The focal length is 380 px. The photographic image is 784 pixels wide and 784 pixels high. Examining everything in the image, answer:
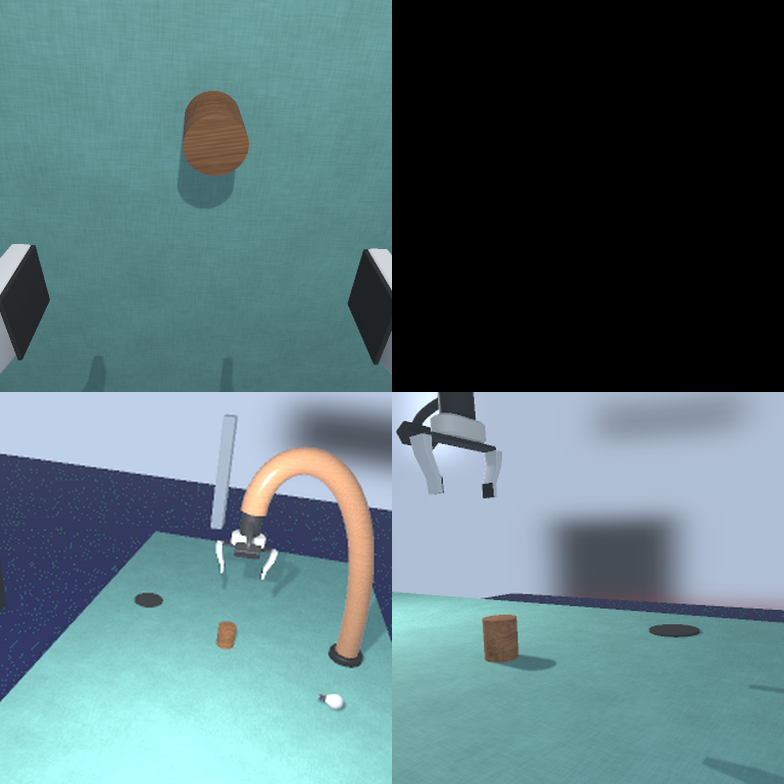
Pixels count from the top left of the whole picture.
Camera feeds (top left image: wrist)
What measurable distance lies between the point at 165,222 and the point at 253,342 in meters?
0.222

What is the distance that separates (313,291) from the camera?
44.7 cm

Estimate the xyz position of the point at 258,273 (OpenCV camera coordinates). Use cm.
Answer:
(7.2, 8.8, 43.1)

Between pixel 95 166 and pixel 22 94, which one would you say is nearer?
pixel 22 94

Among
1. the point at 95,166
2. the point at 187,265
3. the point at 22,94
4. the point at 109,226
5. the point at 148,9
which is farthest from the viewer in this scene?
the point at 187,265

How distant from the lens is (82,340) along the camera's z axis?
0.490 m

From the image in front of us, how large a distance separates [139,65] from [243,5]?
0.093m

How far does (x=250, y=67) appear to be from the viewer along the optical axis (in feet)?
1.021

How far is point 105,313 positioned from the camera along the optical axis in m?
0.464

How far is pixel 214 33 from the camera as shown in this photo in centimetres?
29.7

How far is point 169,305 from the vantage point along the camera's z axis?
0.458 m

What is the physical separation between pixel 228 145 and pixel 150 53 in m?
0.101

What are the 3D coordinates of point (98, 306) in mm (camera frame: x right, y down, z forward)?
(-118, 134, 457)

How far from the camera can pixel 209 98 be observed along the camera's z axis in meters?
0.303

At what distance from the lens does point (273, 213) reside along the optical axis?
1.271 feet

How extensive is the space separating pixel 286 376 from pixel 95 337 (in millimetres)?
272

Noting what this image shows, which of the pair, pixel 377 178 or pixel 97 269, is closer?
pixel 377 178
